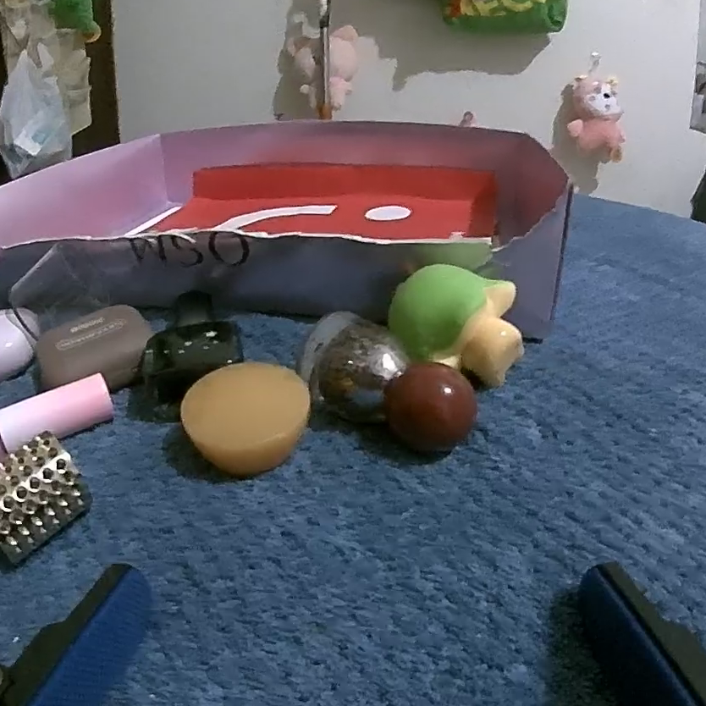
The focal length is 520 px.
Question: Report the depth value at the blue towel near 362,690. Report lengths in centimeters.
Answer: I'd say 9.6 centimeters.

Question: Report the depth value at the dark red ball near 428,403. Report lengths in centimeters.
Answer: I'd say 14.4 centimeters.

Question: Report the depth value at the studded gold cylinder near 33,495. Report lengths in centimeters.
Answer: I'd say 11.5 centimeters.

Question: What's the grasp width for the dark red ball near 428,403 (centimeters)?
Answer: About 2.7 centimeters across.

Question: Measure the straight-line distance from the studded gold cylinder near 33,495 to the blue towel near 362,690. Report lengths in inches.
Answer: Around 3.7 inches.

